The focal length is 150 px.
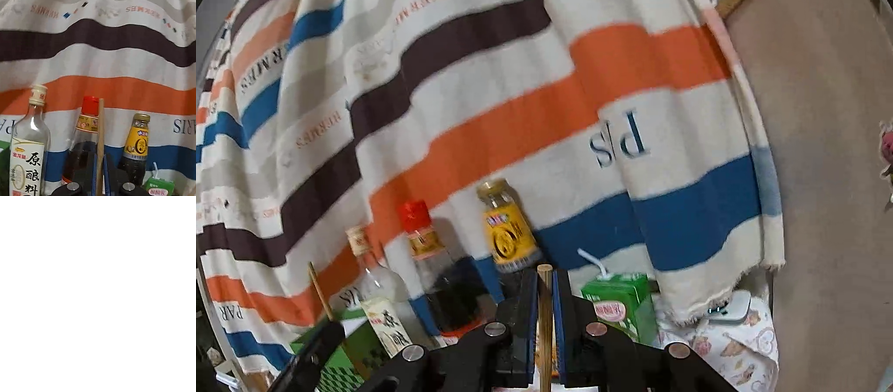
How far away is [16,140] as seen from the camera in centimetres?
22.0

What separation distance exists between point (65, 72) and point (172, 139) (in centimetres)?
29.7

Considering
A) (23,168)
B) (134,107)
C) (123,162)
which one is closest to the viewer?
(23,168)

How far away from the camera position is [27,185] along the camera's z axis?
21.2 centimetres

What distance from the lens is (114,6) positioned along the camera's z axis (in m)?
0.339

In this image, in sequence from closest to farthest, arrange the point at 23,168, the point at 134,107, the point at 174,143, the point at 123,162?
the point at 23,168, the point at 123,162, the point at 134,107, the point at 174,143

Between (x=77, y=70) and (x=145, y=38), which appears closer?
(x=77, y=70)

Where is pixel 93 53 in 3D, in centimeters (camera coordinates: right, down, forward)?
(-0.9, -9.6, 31.4)

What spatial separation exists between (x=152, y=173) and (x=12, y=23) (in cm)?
45.8

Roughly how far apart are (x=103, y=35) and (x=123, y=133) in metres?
0.221

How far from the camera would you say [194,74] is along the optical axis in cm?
31.6

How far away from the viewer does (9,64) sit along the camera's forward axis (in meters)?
0.263

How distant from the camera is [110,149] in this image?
0.957 feet

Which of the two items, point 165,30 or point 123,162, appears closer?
point 123,162

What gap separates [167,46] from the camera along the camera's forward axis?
0.341 metres

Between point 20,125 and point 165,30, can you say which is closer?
point 20,125

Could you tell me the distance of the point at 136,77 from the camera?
30.3 cm

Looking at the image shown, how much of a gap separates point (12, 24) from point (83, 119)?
0.759 feet

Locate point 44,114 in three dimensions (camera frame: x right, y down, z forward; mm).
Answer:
(-103, 30, 280)

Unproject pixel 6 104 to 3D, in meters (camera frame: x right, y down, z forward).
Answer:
(-0.205, 0.009, 0.298)

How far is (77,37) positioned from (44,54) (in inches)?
3.43

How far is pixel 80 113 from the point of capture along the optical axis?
0.286 m

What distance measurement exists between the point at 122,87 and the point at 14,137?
22.3 centimetres
